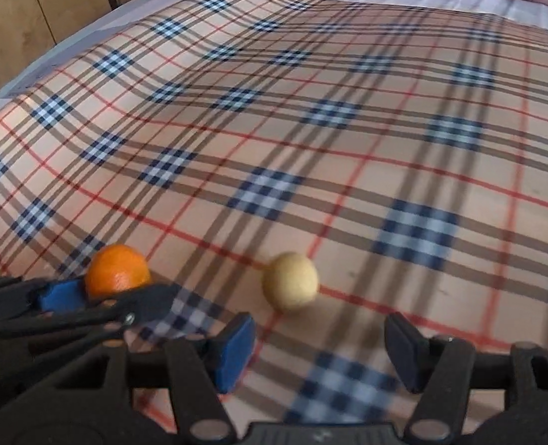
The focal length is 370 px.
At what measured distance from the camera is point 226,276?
0.689 ft

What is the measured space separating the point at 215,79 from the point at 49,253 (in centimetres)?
24.6

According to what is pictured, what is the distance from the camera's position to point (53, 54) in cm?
77.7

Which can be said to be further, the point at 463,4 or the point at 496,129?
the point at 463,4

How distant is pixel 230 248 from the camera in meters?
0.222

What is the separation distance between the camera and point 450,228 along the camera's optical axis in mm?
190

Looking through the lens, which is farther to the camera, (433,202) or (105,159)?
(105,159)

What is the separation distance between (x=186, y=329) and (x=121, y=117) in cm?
27.5

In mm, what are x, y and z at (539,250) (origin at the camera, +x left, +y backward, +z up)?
(-142, -165, -15)

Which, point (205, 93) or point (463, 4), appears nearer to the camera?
point (205, 93)

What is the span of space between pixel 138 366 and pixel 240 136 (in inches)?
9.29

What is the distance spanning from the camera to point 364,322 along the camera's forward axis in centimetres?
17.0

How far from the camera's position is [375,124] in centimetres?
26.9

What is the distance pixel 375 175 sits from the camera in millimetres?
230

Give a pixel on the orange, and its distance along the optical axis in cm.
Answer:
[118,270], 18.4 cm

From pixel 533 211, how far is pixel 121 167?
0.319 metres

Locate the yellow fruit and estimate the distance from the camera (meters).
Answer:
(289, 281), 0.172 meters

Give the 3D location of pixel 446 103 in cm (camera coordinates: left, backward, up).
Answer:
(-13.7, -26.9, 9.8)

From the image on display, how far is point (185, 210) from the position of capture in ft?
0.833
